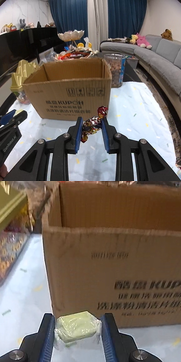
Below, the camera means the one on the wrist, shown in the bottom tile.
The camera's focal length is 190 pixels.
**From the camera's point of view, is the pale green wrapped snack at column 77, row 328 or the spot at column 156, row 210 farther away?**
the spot at column 156, row 210

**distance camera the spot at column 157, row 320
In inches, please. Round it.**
10 in

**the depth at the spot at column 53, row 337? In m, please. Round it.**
0.11 m

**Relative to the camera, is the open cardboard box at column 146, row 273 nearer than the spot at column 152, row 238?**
no

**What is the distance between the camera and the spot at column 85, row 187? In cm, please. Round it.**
26 cm

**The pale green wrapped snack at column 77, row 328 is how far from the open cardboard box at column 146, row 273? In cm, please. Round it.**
10 cm

